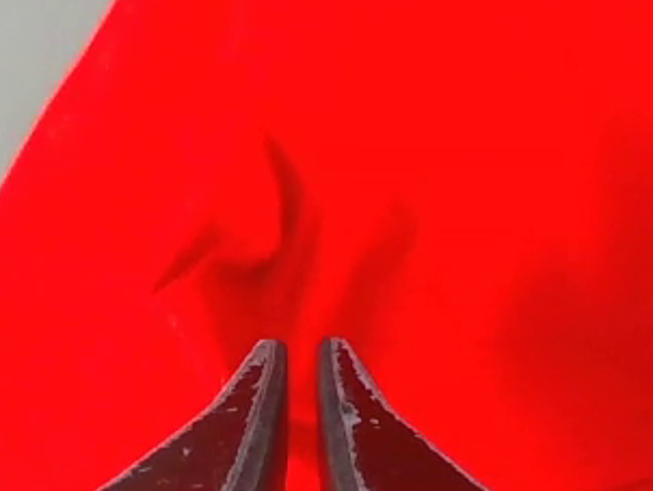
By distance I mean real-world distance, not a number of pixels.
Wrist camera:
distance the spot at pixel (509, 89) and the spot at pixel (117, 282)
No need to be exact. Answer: 12 centimeters
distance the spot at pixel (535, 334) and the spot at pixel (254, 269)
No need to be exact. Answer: 7 centimeters
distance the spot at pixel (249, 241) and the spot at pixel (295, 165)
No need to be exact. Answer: 2 centimeters
